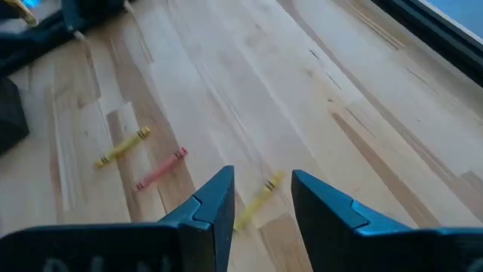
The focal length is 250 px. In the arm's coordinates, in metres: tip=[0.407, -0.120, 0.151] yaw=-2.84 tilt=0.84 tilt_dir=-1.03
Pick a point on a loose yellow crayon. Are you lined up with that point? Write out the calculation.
Loose yellow crayon: at (256, 202)
Where the gripper would land if lowered vertically: (297, 220)
Gap right in the picture ≈ -0.042 m
Gap up in the picture ≈ 0.020 m
Picture right, in the arm's axes = (cos(yaw), sin(yaw)) = (cos(-2.84), sin(-2.84)) = (-0.955, -0.297)
Picture up, in the arm's axes = (-sin(yaw), cos(yaw)) = (0.297, -0.955)
Move = gap right * picture right + gap up * picture up = -0.042 * (-0.955, -0.297) + 0.020 * (0.297, -0.955) = (0.046, -0.007) m
Goal = tip + move = (0.407, -0.120) + (0.046, -0.007) = (0.453, -0.127) m
Distance to move = sqrt(0.046^2 + (-0.007)^2) = 0.047 m
Lined up (within 0.02 m)? 0.047 >= 0.02, so no
